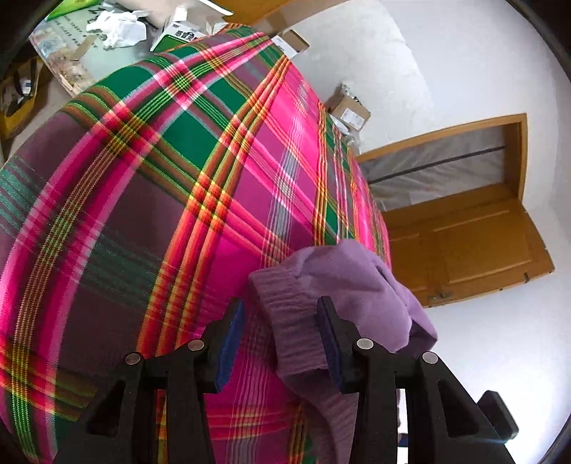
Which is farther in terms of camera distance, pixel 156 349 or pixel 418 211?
pixel 418 211

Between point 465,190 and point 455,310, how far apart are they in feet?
3.776

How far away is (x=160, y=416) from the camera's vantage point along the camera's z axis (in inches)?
2.95

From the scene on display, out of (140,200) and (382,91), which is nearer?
(140,200)

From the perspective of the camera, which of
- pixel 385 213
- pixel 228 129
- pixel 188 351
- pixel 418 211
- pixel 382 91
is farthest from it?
pixel 385 213

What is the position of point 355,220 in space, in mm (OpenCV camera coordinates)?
(137, -49, 408)

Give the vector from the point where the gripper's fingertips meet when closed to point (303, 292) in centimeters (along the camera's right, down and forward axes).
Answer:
(1.3, -0.4, 1.1)

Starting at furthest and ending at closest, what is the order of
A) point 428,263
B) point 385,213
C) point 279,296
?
point 385,213
point 428,263
point 279,296

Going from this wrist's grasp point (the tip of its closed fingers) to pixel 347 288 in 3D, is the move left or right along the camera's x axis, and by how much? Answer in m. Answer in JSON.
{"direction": "right", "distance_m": 0.045}

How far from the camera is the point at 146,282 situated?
0.302ft

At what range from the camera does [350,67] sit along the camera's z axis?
89.3 cm

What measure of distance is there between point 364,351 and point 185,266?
98 mm

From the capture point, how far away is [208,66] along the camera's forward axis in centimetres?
15.1

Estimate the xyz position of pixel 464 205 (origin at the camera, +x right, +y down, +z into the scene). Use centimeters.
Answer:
(161.2, -35.9, 145.8)

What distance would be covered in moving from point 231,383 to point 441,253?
176.3 centimetres

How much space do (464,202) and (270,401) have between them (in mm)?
2175

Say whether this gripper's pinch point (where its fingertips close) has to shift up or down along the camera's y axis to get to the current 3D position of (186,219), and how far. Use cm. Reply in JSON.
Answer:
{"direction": "up", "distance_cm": 5.0}

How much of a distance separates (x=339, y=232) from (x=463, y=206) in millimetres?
1930

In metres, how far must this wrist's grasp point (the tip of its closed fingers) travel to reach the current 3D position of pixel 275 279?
0.021

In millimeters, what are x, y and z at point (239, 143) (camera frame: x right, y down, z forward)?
(-38, -88, 173)

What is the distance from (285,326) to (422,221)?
1977 mm

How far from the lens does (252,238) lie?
0.164m

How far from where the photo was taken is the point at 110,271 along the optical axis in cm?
7.8

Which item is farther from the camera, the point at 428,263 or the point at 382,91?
the point at 428,263

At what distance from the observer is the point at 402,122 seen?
108.0 centimetres

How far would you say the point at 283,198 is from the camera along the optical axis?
0.694 ft

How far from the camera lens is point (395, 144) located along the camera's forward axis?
121.2cm
